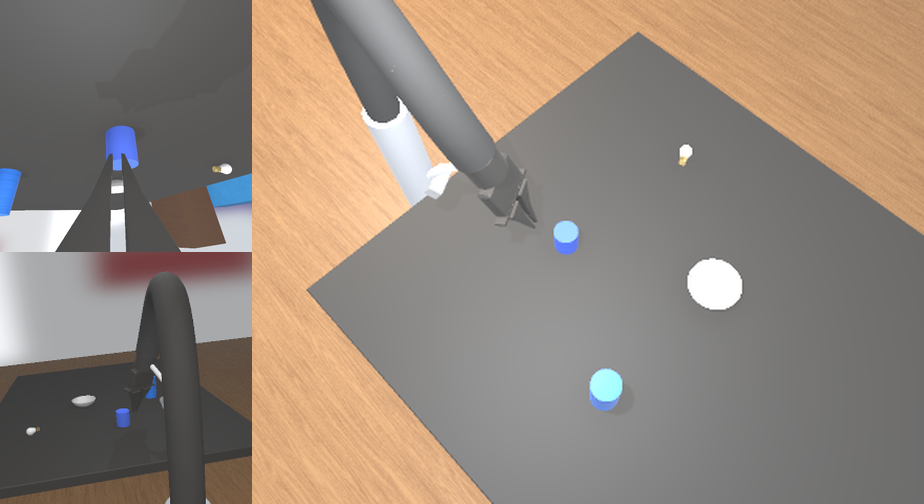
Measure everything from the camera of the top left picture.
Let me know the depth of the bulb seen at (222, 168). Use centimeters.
38.2 cm
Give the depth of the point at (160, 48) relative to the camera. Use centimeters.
13.0 cm
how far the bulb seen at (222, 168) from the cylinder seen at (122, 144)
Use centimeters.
30.3 cm
